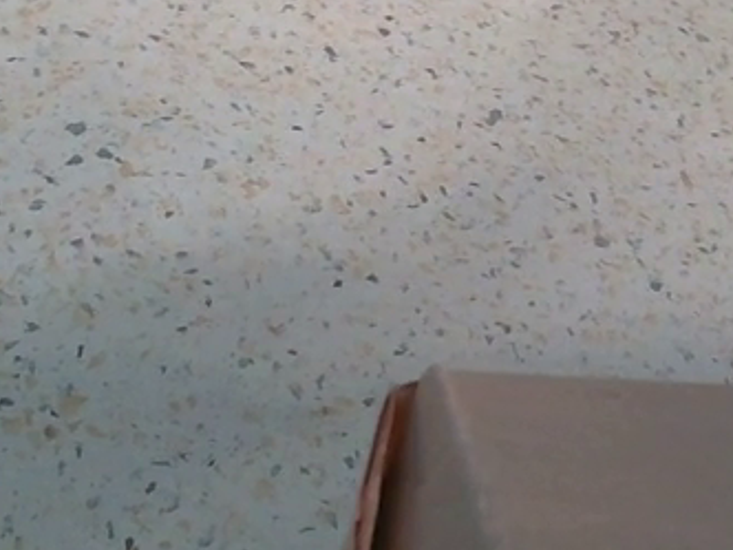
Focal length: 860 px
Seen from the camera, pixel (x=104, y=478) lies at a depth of 15 cm.
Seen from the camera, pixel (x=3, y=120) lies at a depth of 18 cm.
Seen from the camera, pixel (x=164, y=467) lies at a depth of 15 cm.
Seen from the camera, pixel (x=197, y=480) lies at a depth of 15 cm.
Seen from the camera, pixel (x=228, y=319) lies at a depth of 17 cm.
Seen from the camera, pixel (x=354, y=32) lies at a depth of 24 cm.
